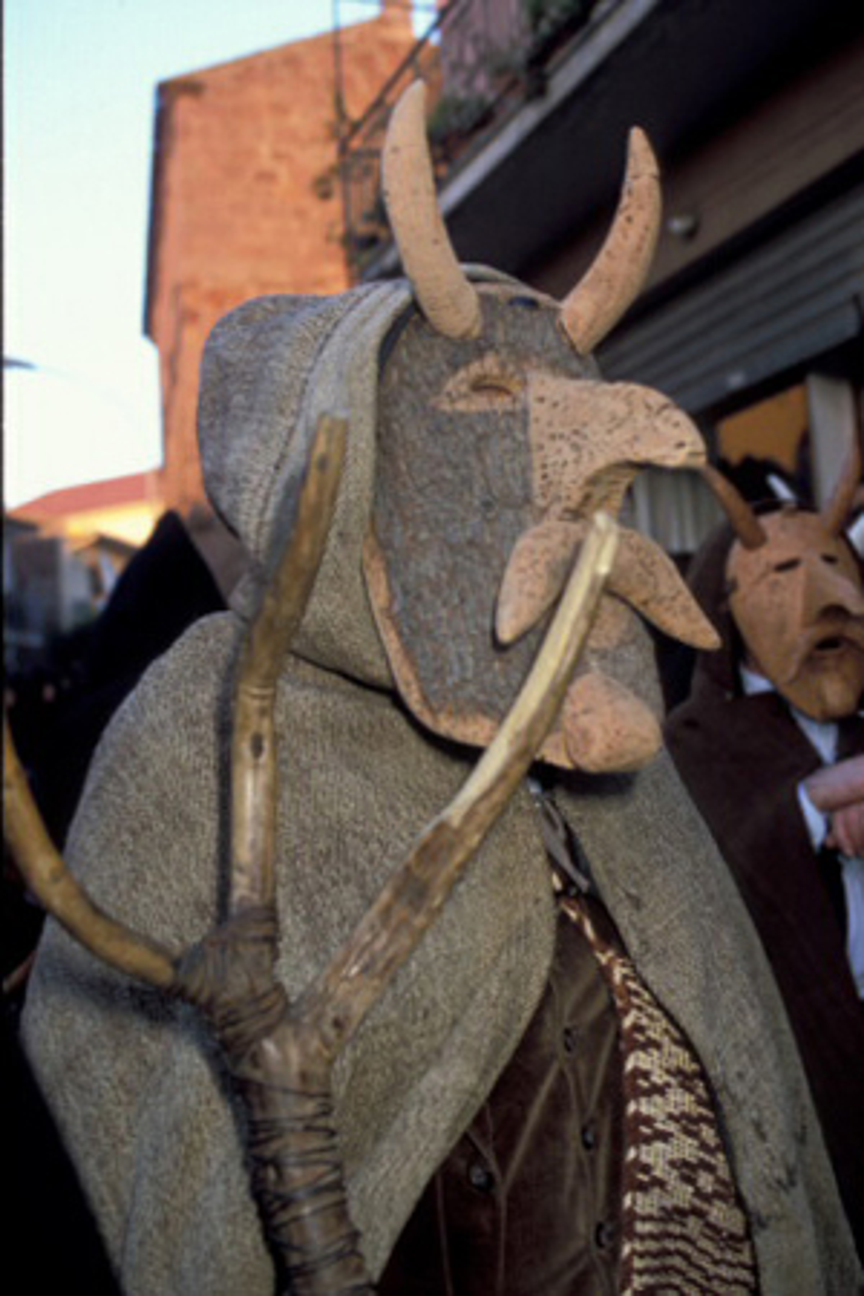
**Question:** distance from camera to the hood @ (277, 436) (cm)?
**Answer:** 130.9

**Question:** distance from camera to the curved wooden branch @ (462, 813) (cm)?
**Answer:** 111.6

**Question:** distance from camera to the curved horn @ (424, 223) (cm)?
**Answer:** 126.1

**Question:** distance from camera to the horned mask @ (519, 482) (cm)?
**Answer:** 128.2

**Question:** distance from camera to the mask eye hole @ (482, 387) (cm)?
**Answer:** 132.0

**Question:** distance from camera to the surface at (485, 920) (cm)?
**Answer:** 132.4

